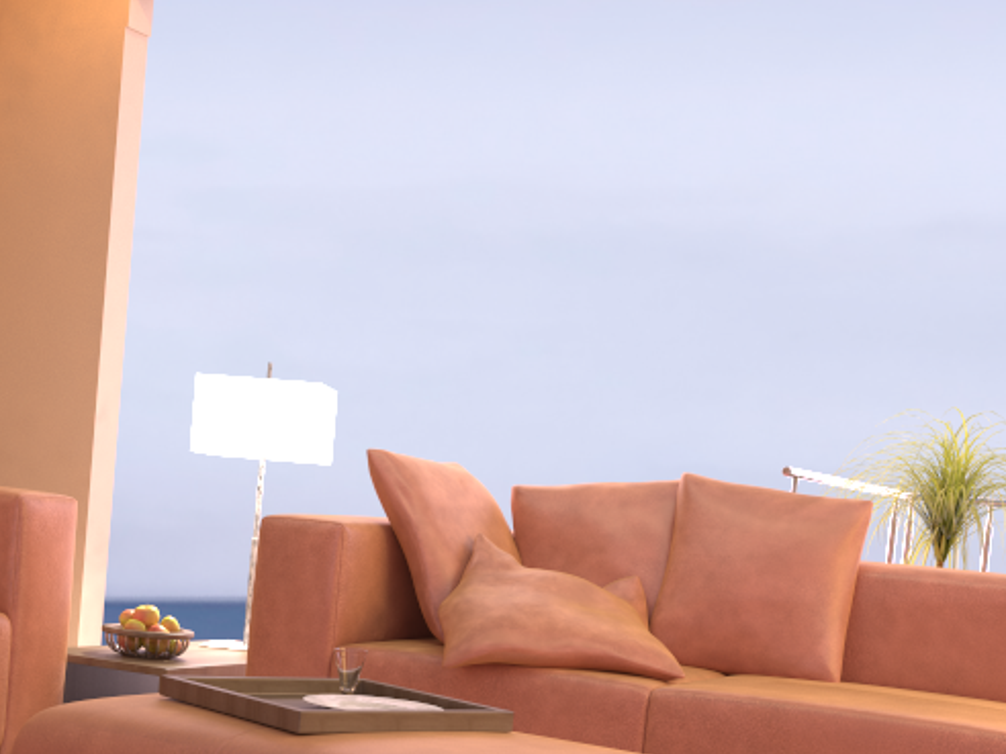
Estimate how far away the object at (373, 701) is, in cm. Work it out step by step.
Opposite edges: (303, 700), (443, 707)
Actual size ≈ 23.5 cm
Size in the image = √((443 − 303)² + (707 − 700)²) = 140 px
Focal length ≈ 1810 px
Depth = focal length × actual size ÷ size in the image = 1810 × 23.5 ÷ 140 = 303.8 cm
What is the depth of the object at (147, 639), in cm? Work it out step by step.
Opposite edges: (102, 638), (189, 646)
Actual size ≈ 22.3 cm
Size in the image = √((189 − 102)² + (646 − 638)²) = 87 px
Depth = focal length × actual size ÷ size in the image = 1810 × 22.3 ÷ 87 = 463.9 cm
